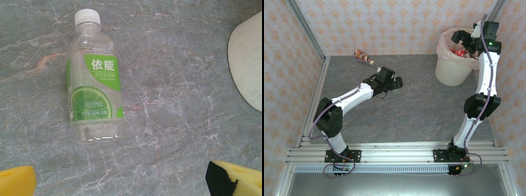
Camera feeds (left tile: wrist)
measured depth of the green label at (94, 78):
18.6 cm
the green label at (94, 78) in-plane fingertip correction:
2.8 cm to the left / 1.7 cm up
